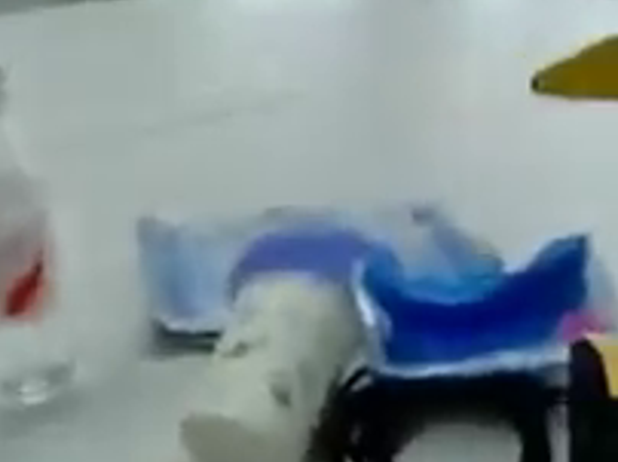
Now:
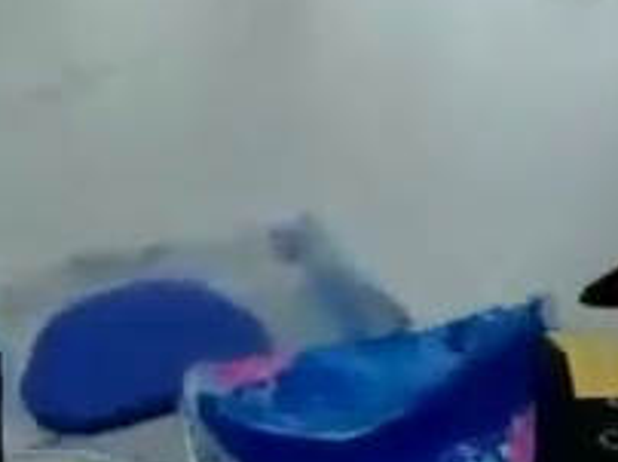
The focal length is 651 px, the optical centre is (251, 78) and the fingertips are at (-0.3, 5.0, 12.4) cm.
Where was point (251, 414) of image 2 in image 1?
[396, 282]
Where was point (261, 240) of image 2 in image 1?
[404, 211]
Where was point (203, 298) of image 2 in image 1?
[360, 239]
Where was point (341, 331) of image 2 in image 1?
[450, 264]
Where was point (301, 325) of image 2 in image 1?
[423, 258]
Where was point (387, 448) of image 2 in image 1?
[477, 317]
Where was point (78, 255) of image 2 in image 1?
[272, 208]
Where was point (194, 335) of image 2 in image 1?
[352, 258]
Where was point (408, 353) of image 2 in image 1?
[496, 270]
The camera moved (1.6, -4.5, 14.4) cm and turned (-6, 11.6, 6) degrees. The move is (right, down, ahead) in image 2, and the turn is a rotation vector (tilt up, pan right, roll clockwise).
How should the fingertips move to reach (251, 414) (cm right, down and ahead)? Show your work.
In image 1: (396, 282)
Lens distortion: too large to triangulate
Depth by eye ≈ 19.4 cm
Right of the camera ≈ 0.0 cm
Down from the camera ≈ 11.0 cm
From the fingertips = (right, down, depth) - fingertips = (0.0, 11.0, 19.4) - (-0.3, 5.0, 12.4) = (0.3, 6.0, 7.0) cm
Is that point where the fingertips would close? no
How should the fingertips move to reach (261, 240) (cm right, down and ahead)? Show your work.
In image 1: (404, 211)
Lens distortion: small
With the camera's turn undone = (404, 211) rotated by (6, -11.6, -6) degrees = (277, 129)
Shift in y = 129 - 240 = -111 px
Pixels from centre = 129 - 78 = 51 px
Depth = (focal length × move down - pixels from centre × move ahead) / shift = (651 × (-4.5) - 51 × 14.4) / (-111) = (-2929.5 - 734.4) / (-111) = -3663.9 / (-111) = 33.0 cm
Right of the camera = (x - centre x) × depth / focal length = (261 - 251) × 33.0 / 651 = 0.5 cm
Down from the camera = (y - centre y) × depth / focal length = (240 - 78) × 33.0 / 651 = 8.2 cm
From the fingertips = (right, down, depth) - fingertips = (0.5, 8.2, 33.0) - (-0.3, 5.0, 12.4) = (0.8, 3.2, 20.6) cm
Is that point where the fingertips would close? no
